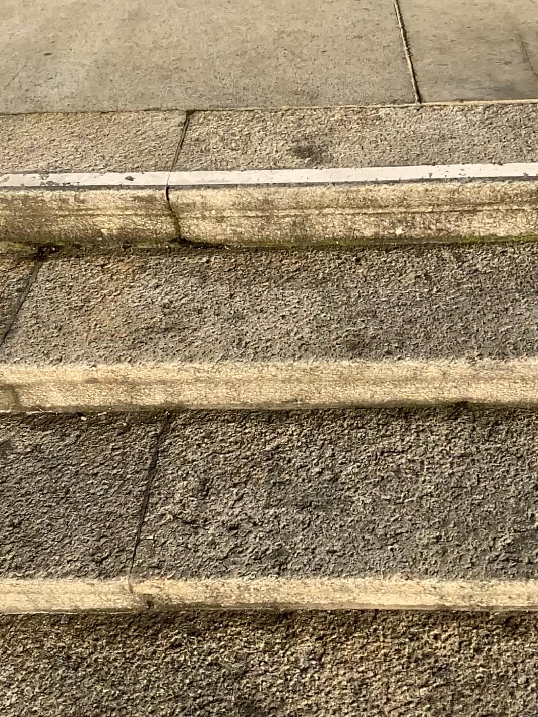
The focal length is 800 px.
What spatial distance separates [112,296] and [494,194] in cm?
71

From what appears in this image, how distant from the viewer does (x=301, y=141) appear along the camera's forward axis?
1548 mm

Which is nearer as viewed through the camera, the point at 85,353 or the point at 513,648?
the point at 513,648

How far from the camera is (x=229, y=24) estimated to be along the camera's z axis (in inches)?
85.9

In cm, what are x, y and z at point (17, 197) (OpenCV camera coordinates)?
(-45, -29, 147)

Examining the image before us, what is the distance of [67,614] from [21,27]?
5.57 ft

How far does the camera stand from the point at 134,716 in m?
1.12

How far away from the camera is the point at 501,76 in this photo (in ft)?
5.77

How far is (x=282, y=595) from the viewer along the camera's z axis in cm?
113

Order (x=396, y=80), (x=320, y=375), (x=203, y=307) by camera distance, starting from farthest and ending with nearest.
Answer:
(x=396, y=80) > (x=203, y=307) > (x=320, y=375)

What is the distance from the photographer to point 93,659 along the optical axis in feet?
3.90

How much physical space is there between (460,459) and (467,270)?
37 centimetres

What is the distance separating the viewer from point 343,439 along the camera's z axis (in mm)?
1308

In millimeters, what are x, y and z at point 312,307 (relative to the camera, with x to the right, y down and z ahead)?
(76, -87, 1372)

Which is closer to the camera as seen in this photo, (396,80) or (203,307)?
(203,307)

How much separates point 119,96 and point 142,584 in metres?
1.14

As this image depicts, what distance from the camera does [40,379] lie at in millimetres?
1304

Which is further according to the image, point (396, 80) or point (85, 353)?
point (396, 80)

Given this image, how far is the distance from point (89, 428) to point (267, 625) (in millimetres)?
447

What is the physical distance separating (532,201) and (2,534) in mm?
1049

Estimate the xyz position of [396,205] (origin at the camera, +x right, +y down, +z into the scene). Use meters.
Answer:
(0.23, -0.28, 1.44)

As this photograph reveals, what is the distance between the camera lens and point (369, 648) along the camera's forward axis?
1163mm

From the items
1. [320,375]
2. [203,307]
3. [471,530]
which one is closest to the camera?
[471,530]
